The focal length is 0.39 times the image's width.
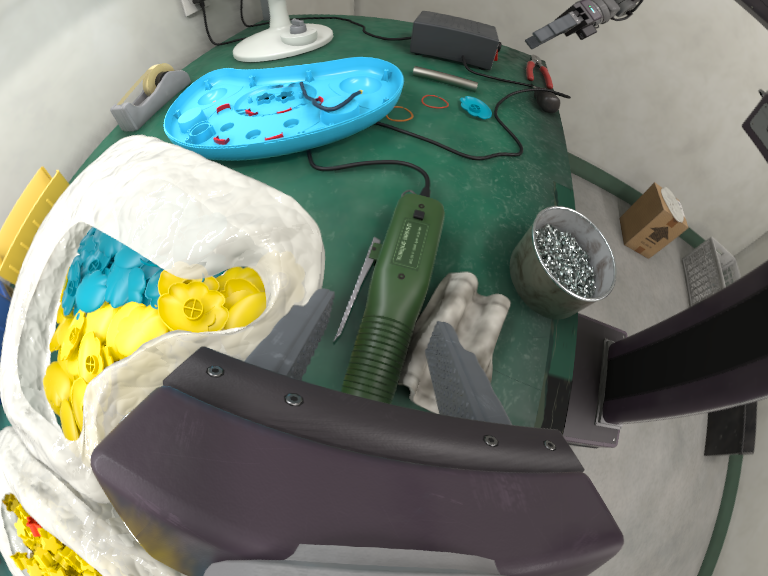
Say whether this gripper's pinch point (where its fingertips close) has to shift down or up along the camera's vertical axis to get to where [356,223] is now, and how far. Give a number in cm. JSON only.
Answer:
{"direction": "up", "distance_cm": 7.9}

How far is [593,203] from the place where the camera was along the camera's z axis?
133.2 centimetres

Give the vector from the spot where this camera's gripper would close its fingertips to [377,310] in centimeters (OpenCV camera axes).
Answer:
(-0.3, -0.8, 0.8)

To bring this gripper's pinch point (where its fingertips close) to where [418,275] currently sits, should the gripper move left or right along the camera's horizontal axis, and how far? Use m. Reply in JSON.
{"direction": "right", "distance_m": 0.025}

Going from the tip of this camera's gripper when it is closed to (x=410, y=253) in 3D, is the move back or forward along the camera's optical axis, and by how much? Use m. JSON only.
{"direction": "forward", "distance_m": 0.023}

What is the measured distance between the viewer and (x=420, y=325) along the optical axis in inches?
8.55

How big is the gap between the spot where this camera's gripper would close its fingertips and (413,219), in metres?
0.085

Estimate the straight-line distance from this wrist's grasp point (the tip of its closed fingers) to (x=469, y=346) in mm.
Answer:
71

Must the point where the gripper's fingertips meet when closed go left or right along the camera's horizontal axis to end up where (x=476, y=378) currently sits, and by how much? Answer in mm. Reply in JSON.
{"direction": "right", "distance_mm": 41}

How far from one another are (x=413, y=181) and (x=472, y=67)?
0.348m

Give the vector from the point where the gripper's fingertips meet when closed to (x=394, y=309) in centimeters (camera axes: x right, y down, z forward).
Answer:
(0.8, -0.8, 0.7)

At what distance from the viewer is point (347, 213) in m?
0.263

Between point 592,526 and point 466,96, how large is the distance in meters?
0.460

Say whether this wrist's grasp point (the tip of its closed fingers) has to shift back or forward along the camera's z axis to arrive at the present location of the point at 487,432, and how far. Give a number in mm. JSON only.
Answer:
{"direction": "back", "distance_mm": 114}

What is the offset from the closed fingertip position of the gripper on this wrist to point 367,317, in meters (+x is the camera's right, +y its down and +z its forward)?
(-0.009, -0.003, 0.010)

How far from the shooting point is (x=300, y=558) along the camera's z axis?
2.8 centimetres

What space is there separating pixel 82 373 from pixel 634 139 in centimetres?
199.7

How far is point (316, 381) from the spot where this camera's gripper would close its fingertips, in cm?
6.8

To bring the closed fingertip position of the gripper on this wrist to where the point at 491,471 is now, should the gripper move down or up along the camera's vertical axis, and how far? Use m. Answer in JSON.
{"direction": "down", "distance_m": 0.020}

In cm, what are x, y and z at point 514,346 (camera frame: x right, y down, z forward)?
(10.5, 4.7, 22.1)
